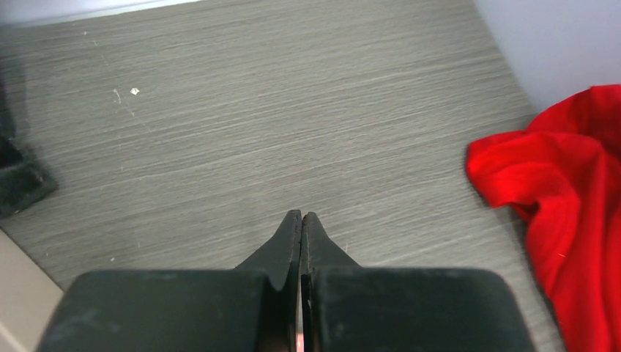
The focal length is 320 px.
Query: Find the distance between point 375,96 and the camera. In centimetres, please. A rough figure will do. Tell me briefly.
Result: Roughly 32 centimetres from the viewpoint.
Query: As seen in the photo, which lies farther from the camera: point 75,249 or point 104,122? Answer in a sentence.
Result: Point 104,122 is further away.
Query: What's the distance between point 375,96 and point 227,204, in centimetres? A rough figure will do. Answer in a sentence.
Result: The distance is about 18 centimetres.
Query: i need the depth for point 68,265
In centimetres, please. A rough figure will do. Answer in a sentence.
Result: I'd say 26 centimetres.
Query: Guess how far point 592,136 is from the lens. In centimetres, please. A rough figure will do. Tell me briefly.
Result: Somewhere near 27 centimetres.
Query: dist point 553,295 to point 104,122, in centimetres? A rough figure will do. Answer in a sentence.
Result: I get 42 centimetres.
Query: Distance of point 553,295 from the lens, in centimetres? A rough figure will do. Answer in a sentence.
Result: It's about 25 centimetres away.
